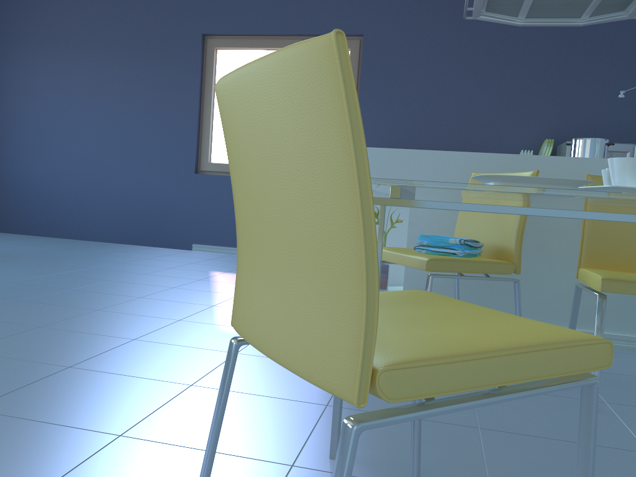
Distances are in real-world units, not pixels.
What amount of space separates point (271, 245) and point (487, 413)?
105 centimetres

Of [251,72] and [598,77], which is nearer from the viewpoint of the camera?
[251,72]

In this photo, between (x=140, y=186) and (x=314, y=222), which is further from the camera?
(x=140, y=186)

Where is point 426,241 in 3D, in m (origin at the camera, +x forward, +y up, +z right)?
(1.96, -0.01, 0.39)

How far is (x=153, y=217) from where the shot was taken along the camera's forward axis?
5.19 meters

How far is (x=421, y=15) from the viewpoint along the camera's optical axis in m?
4.57

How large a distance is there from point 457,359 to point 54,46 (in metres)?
5.77

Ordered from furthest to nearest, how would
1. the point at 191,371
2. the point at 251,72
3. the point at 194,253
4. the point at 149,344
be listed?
the point at 194,253 > the point at 149,344 > the point at 191,371 > the point at 251,72

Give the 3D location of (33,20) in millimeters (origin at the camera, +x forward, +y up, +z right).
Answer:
(5352, 2115, -2761)

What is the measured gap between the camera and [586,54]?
4316 millimetres

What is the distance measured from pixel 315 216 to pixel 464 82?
429 cm

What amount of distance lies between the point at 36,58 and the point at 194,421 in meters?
5.22

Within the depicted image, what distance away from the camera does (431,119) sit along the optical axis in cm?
459

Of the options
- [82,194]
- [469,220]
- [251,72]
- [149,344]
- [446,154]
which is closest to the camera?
[251,72]

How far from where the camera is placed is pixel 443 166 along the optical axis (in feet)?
8.06

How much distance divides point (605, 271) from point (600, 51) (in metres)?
3.26

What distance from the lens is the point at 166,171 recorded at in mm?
5133

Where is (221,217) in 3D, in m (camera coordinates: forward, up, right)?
(5.04, 0.20, -0.88)

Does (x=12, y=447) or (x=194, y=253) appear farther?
(x=194, y=253)

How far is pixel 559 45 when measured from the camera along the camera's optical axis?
171 inches

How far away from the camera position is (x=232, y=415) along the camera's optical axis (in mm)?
1353

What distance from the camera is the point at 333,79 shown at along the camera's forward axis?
531 mm

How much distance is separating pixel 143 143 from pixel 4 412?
420 centimetres
